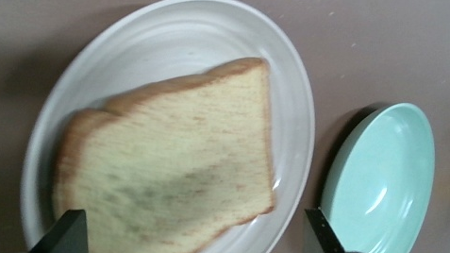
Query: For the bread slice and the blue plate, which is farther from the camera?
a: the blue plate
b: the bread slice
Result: a: the blue plate
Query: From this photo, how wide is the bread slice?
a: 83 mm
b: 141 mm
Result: b: 141 mm
